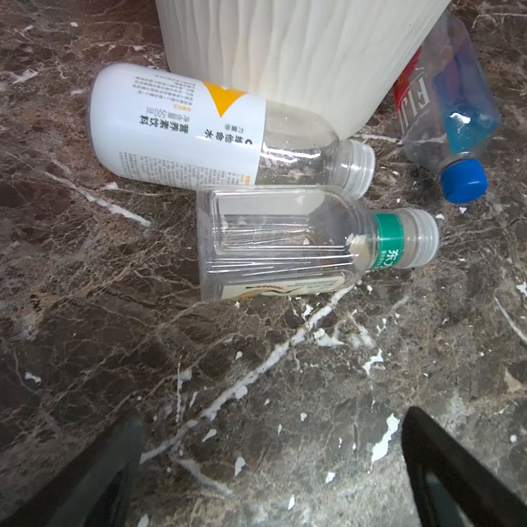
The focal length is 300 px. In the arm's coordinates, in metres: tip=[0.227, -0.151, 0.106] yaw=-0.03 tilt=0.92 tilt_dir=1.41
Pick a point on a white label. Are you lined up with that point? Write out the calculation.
White label: at (306, 286)
Going straight down, the gripper lands at: (238, 416)
Error right in the picture ≈ 0.035 m
Error up in the picture ≈ 0.067 m
Picture right, in the arm's axes = (cos(yaw), sin(yaw)) = (cos(-0.03), sin(-0.03)) = (1.000, -0.030)
Picture up, in the arm's axes = (-sin(yaw), cos(yaw)) = (0.030, 1.000)
Move = error right × picture right + error up × picture up = 0.035 × (1.000, -0.030) + 0.067 × (0.030, 1.000) = (0.037, 0.066) m
Target = tip + move = (0.227, -0.151) + (0.037, 0.066) = (0.264, -0.085) m
Length of the move = √(0.037² + 0.066²) = 0.076 m
Lined up (within 0.02 m)? 0.076 ≥ 0.02, so no
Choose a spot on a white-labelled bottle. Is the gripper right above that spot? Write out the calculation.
White-labelled bottle: at (183, 132)
Going straight down, the gripper lands at: (238, 416)
Error right in the picture ≈ -0.044 m
Error up in the picture ≈ 0.141 m
Picture right, in the arm's axes = (cos(yaw), sin(yaw)) = (cos(-0.03), sin(-0.03)) = (1.000, -0.030)
Picture up, in the arm's axes = (-sin(yaw), cos(yaw)) = (0.030, 1.000)
Move = error right × picture right + error up × picture up = -0.044 × (1.000, -0.030) + 0.141 × (0.030, 1.000) = (-0.040, 0.142) m
Target = tip + move = (0.227, -0.151) + (-0.040, 0.142) = (0.187, -0.009) m
Length of the move = √((-0.040)² + 0.142²) = 0.148 m
Lined up (within 0.02 m)? 0.148 ≥ 0.02, so no
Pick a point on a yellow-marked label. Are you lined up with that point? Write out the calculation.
Yellow-marked label: at (224, 97)
Going straight down, the gripper lands at: (238, 416)
Error right in the picture ≈ -0.023 m
Error up in the picture ≈ 0.165 m
Picture right, in the arm's axes = (cos(yaw), sin(yaw)) = (cos(-0.03), sin(-0.03)) = (1.000, -0.030)
Picture up, in the arm's axes = (-sin(yaw), cos(yaw)) = (0.030, 1.000)
Move = error right × picture right + error up × picture up = -0.023 × (1.000, -0.030) + 0.165 × (0.030, 1.000) = (-0.018, 0.166) m
Target = tip + move = (0.227, -0.151) + (-0.018, 0.166) = (0.209, 0.015) m
Length of the move = √((-0.018)² + 0.166²) = 0.167 m
Lined up (within 0.02 m)? 0.167 ≥ 0.02, so no
